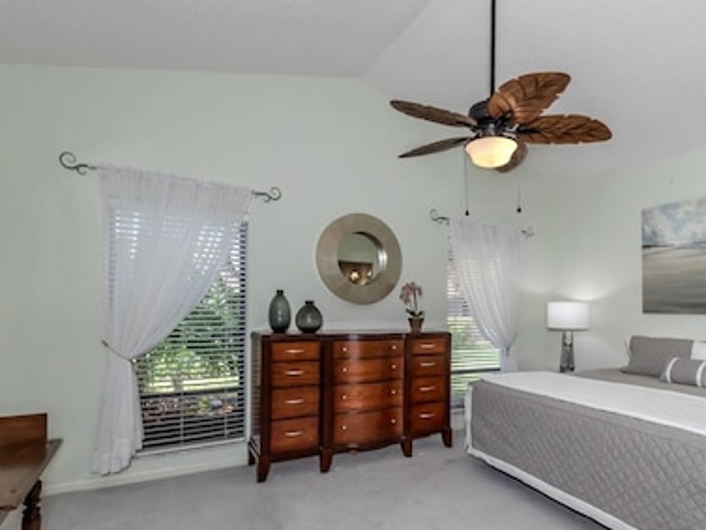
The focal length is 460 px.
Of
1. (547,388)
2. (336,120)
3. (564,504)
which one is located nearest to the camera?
(564,504)

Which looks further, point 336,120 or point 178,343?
point 336,120

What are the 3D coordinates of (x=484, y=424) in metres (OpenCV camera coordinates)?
(1.02, 1.23, 3.28)

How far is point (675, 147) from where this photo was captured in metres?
3.83

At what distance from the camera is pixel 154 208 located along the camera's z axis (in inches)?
142

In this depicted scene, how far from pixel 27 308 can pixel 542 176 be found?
4719 mm

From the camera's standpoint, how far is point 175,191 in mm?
3650

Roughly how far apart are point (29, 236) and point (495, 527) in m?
3.50

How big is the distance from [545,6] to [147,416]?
3.86 metres

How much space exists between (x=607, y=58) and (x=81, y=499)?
4619 mm

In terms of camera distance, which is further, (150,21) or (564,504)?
(150,21)

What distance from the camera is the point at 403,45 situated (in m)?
3.71

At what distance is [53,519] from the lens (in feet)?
9.19

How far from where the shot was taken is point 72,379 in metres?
3.39

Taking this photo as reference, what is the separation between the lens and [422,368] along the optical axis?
12.3 feet

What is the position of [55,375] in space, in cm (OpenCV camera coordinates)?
(-200, 80, 336)

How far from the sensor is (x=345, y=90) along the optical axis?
4.35 m

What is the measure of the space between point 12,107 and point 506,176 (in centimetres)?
408

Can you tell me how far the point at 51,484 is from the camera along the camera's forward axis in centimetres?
326

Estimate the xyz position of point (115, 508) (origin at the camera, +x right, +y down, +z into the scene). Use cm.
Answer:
(-148, 157, 293)

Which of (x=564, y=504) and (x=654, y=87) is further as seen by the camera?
(x=654, y=87)

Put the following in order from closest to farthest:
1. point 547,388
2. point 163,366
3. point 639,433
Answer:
point 639,433 → point 547,388 → point 163,366

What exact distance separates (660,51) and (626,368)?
95.1 inches
